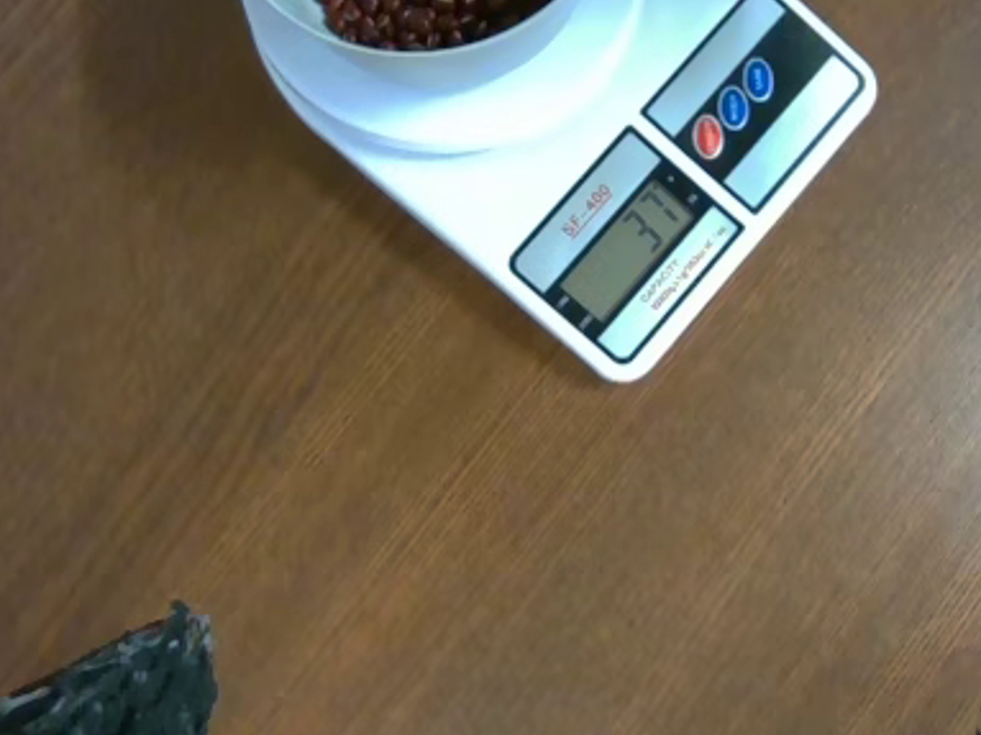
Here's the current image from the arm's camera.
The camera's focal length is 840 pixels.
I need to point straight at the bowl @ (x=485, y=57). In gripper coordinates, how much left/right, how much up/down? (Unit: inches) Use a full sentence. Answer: The sideways and vertical offset from the gripper's axis to the bowl @ (x=485, y=57) is 1in left and 2in up.
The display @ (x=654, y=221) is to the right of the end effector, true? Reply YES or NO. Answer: YES
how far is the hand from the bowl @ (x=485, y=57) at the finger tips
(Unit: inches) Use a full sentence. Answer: The bowl lies roughly 8in from the fingertips.
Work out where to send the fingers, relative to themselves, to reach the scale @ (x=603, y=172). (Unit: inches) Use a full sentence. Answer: To land the fingertips on the scale, translate the gripper 0in left, 0in up and 9in forward.
